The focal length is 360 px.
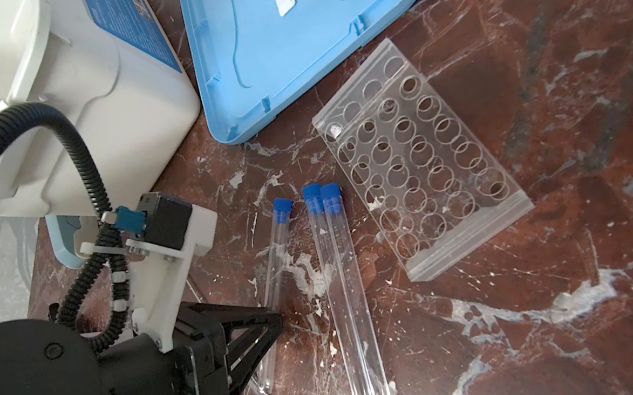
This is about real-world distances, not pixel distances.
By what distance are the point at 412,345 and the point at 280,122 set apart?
21.4 cm

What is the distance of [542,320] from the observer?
210 mm

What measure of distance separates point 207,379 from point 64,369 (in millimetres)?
90

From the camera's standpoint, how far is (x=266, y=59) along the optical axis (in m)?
0.360

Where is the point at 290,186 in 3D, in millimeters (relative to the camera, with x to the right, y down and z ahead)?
(-25, -9, 329)

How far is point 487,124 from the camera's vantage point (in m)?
0.242

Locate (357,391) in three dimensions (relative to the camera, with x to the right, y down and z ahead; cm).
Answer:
(2.8, 12.8, 25.1)

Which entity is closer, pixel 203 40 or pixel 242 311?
pixel 242 311

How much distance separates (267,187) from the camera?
34.4 cm

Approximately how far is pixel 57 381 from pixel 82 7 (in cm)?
33.4

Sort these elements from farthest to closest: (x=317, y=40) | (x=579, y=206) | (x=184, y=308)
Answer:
(x=317, y=40) > (x=184, y=308) > (x=579, y=206)

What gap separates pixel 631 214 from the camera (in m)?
0.196

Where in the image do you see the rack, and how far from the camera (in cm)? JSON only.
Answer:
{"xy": [421, 170], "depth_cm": 25.9}

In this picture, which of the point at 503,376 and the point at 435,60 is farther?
the point at 435,60

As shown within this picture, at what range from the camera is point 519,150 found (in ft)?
0.753

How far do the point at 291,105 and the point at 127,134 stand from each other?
17.6cm

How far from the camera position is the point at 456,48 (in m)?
0.261

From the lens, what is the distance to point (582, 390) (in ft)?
0.641
